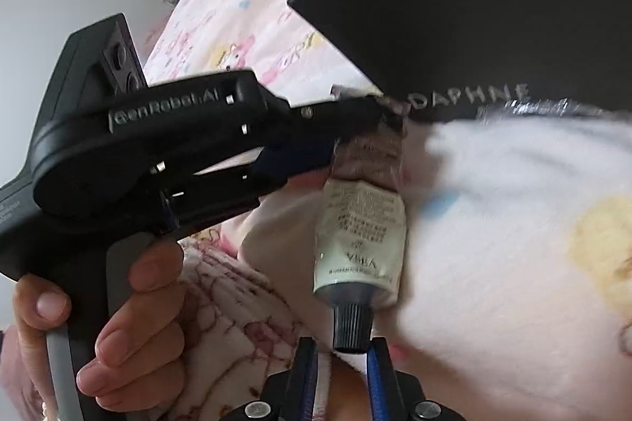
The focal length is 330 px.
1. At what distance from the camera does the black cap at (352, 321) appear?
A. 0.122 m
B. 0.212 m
A
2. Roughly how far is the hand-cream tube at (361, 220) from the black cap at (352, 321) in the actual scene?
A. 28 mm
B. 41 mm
B
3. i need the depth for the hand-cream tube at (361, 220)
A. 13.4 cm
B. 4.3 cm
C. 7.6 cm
A
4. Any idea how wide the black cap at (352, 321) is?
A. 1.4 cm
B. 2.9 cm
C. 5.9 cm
A
